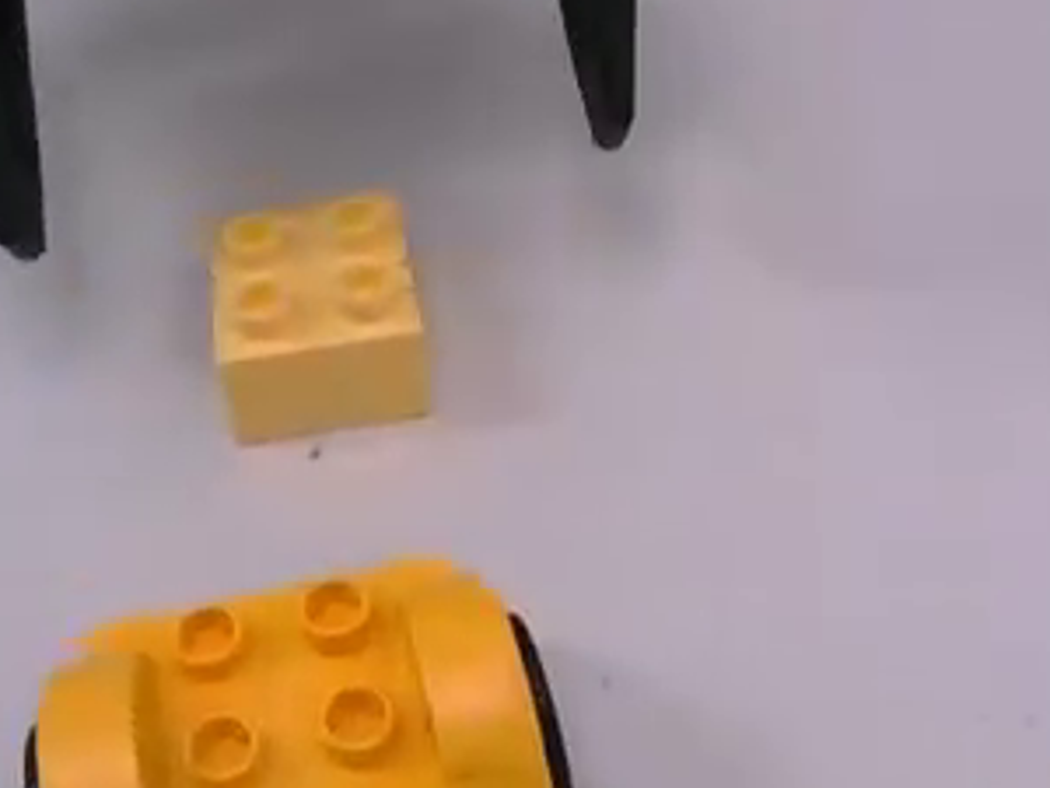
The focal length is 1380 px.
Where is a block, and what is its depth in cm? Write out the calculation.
Location: (316, 306)
Opposite edges: (296, 208), (333, 429)
Size in the image = √((333 - 296)² + (429 - 208)²) = 224 px
Physical size ≈ 3.7 cm
Depth = focal length × physical size / size in the image = 1380 × 3.7 / 224 = 22.8 cm
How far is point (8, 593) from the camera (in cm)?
20.6
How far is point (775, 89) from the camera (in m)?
0.265
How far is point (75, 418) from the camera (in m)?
0.228
